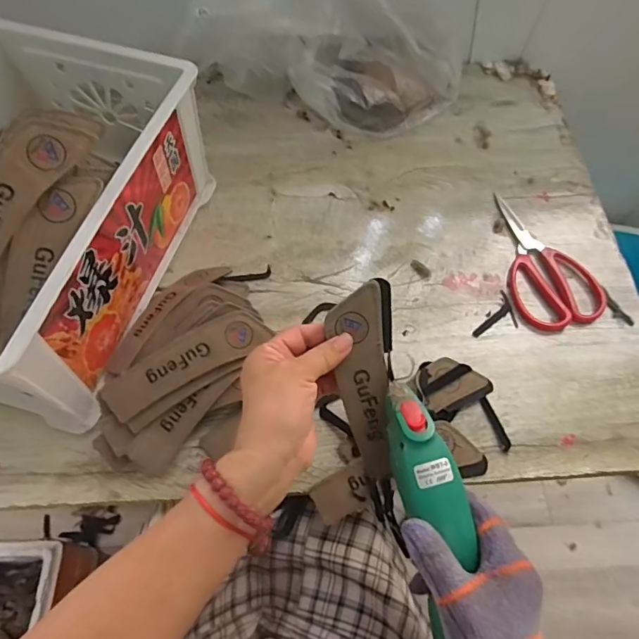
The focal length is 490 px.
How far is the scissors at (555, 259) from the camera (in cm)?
55.1
